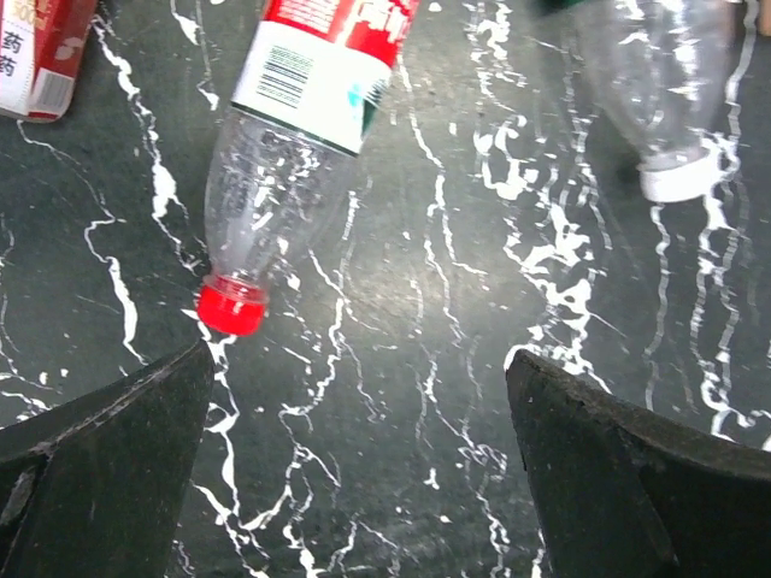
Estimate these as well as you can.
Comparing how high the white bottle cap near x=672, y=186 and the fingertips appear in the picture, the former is higher.
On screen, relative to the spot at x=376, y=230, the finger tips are lower.
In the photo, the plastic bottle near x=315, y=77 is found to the left of the gripper.
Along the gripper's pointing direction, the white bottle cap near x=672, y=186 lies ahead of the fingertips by 13.6 cm.
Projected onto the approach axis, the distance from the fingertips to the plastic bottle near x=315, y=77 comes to 11.8 cm.
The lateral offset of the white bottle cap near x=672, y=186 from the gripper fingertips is 16.2 cm to the right.
